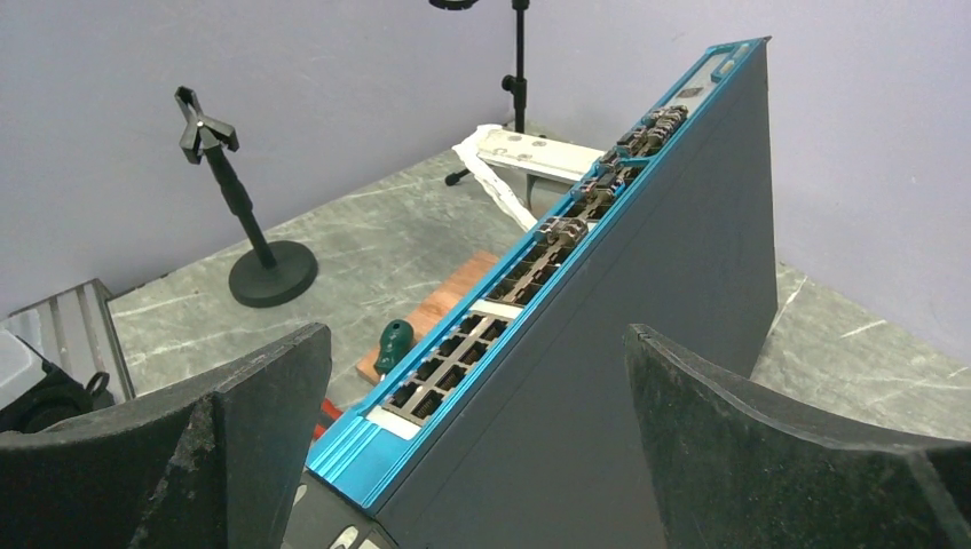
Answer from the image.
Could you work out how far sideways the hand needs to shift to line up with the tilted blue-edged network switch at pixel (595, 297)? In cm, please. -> right by 5.4
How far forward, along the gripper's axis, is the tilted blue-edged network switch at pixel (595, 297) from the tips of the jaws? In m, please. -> 0.062
